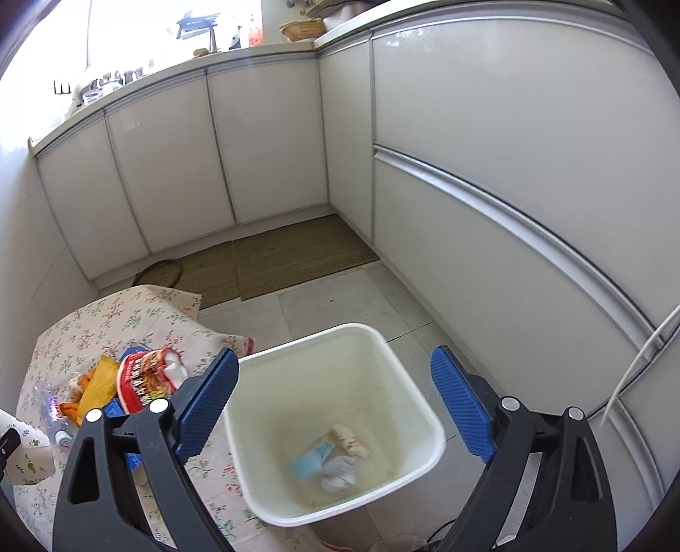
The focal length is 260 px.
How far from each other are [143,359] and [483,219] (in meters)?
0.531

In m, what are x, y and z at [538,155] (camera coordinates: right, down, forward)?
(0.258, -0.159, 0.229)

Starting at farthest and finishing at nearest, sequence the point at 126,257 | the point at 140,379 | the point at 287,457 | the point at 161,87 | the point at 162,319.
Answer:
the point at 126,257
the point at 161,87
the point at 287,457
the point at 162,319
the point at 140,379

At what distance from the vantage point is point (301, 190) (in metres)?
1.008

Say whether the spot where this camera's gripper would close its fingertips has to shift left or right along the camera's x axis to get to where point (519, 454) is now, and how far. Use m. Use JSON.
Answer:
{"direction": "right", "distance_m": 0.046}

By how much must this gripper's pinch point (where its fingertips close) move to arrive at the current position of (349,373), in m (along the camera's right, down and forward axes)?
(0.021, 0.111, 0.268)

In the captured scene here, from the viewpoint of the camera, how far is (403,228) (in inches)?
24.31

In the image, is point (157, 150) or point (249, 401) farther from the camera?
point (157, 150)

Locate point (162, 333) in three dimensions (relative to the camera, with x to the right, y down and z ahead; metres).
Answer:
(-0.282, 0.086, 0.355)

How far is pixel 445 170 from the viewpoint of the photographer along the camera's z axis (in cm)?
41.3

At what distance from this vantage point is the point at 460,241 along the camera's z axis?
1.432ft

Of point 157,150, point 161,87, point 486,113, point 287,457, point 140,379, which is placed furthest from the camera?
point 157,150

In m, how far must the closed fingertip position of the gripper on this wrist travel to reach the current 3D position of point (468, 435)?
0.076

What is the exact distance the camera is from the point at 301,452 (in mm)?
409

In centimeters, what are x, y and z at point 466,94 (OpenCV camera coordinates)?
(20.2, -28.8, 29.1)

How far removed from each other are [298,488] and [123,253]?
1.059 m

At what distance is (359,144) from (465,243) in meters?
0.442

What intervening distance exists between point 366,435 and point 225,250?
0.866m

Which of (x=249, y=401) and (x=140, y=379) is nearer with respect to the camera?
(x=140, y=379)

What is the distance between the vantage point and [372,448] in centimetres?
41.6

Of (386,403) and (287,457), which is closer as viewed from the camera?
(386,403)

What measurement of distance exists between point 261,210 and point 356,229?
38.7 cm

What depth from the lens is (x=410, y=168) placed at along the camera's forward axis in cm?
50.5

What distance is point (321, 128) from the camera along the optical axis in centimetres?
87.0

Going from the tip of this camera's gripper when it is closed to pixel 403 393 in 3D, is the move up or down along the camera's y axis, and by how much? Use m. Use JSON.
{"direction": "down", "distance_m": 0.100}

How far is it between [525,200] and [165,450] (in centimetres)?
41.1

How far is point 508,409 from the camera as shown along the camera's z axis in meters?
0.061
